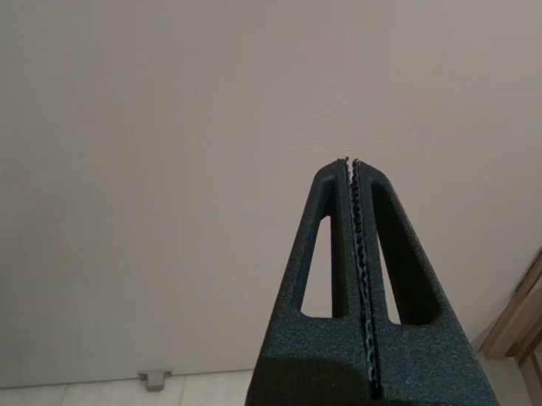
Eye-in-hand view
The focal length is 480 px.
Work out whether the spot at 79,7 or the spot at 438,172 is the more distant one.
The spot at 438,172
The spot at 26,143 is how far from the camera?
Roughly 487 mm
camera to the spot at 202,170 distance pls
Roughly 534 mm
